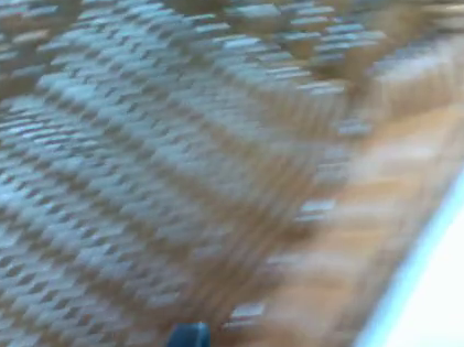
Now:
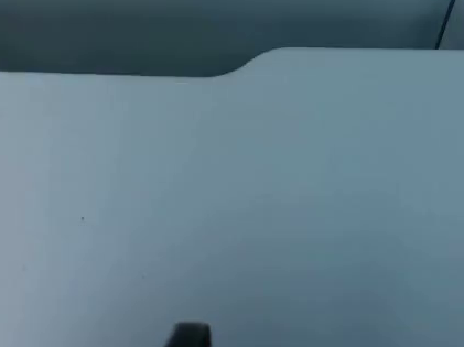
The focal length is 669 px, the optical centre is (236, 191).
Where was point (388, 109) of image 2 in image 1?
out of view
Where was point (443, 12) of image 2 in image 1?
out of view
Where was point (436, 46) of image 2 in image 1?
out of view
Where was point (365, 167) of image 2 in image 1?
out of view
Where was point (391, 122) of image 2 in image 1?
out of view
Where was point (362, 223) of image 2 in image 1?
out of view
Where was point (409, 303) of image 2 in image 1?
out of view
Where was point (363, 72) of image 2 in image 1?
out of view
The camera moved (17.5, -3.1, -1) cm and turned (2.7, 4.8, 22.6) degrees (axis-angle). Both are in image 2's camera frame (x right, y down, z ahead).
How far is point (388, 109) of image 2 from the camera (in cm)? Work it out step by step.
In image 1: out of view, so can't triangulate
Depth ≈ 48.0 cm
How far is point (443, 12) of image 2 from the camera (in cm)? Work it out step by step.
In image 1: out of view, so can't triangulate
Depth ≈ 49.7 cm
